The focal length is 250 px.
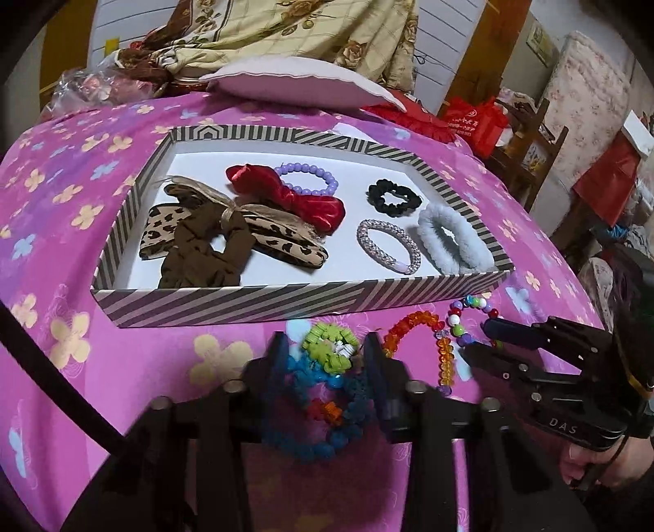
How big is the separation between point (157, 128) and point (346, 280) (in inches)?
14.69

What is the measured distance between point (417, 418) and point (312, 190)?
0.681 feet

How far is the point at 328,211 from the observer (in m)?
0.203

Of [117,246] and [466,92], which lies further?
[466,92]

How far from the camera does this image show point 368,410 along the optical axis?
0.396ft

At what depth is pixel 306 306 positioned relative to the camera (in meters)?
0.136

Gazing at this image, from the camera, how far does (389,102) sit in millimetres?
436

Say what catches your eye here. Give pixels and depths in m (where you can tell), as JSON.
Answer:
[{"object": "red bow", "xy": [285, 196], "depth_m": 0.188}, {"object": "silver band", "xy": [388, 245]}, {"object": "striped box", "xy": [229, 305], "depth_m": 0.116}, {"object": "purple bead bracelet", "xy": [307, 177]}, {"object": "fluffy pale scrunchie", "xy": [454, 240]}, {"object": "chunky blue-green bracelet", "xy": [327, 393]}]

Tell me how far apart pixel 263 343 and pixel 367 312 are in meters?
0.072

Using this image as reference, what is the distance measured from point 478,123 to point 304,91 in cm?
99.2

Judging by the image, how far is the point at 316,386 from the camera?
125 millimetres

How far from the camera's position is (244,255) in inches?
5.80

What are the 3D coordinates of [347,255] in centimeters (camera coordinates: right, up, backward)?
(1.5, 1.5, -19.4)

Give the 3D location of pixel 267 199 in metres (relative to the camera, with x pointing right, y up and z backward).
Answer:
(-0.047, 0.059, -0.187)

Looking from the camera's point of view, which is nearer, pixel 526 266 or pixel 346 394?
pixel 346 394

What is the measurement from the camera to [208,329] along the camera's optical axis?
0.127 metres

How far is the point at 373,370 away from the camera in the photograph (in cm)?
9.6

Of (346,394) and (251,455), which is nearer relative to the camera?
(251,455)
